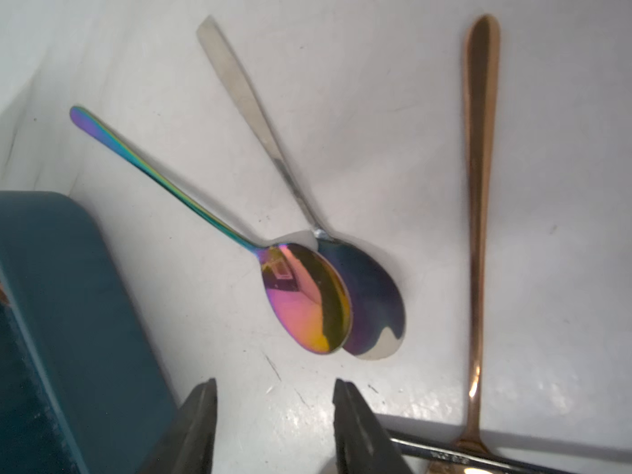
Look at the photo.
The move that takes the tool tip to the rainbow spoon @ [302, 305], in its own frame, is 1cm to the right, 0cm up and 4cm forward.
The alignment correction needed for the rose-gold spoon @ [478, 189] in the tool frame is 8cm to the right and 5cm up.
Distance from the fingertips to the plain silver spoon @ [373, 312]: 5cm.
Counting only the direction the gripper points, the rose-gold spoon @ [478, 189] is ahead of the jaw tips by 5cm.
